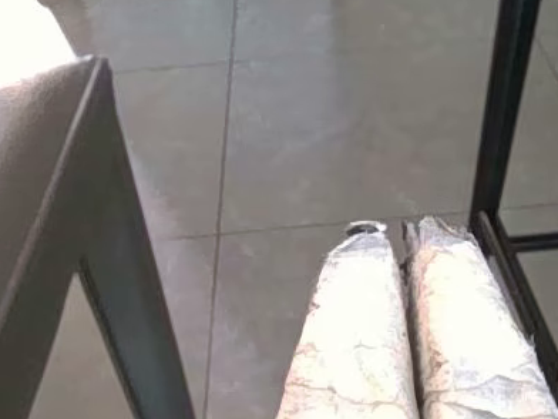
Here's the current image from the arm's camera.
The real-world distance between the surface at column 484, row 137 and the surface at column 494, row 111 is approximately 1.4 in.
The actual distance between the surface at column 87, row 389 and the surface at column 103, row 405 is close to 1.6 in.
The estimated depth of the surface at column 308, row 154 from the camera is 63.6 in.
